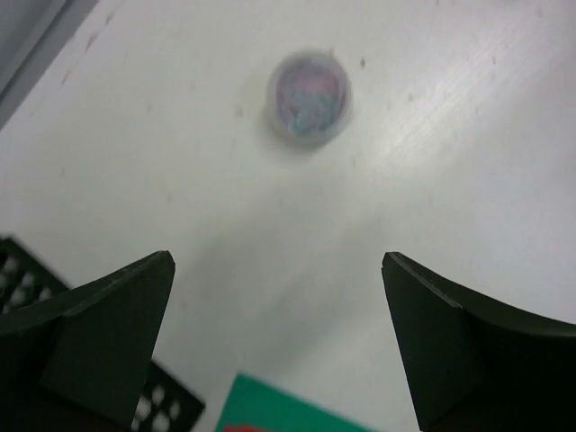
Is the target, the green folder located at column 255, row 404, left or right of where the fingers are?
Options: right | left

left

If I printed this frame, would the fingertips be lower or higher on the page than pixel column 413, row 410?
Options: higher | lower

higher

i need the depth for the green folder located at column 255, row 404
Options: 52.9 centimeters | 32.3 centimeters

32.3 centimeters

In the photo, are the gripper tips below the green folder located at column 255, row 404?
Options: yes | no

no

